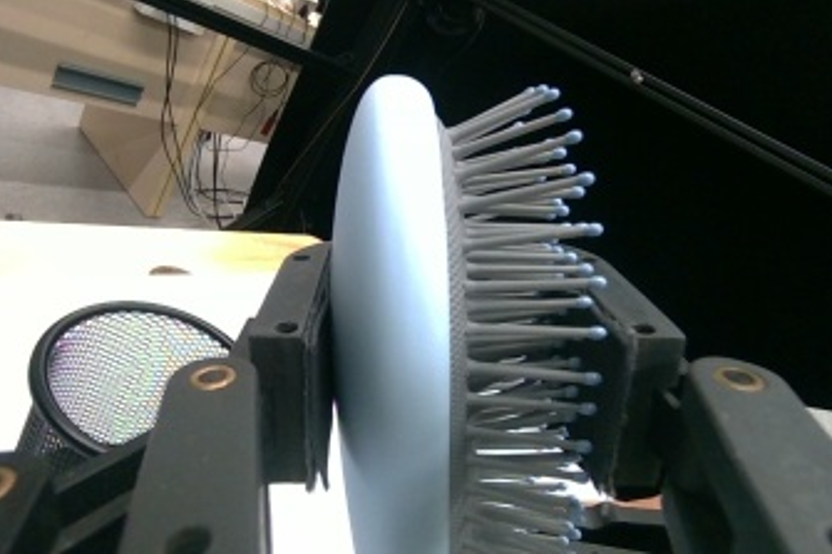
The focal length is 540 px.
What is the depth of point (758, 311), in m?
1.023
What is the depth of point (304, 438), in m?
0.080
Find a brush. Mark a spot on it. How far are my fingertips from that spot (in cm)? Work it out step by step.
Where the fingertips would meet: pixel (429, 291), depth ≈ 11.4 cm
Brush: pixel (465, 281), depth ≈ 8.6 cm
Forward = object depth - fingertip depth = 8.6 - 11.4 = -2.8 cm
Right of the fingertips ≈ 0.3 cm
Down from the fingertips ≈ -0.3 cm
Distance = √(forward² + right² + down²) = √((-2.8)² + 0.3² + (-0.3)²) = 2.8 cm
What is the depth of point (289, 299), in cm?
8.8
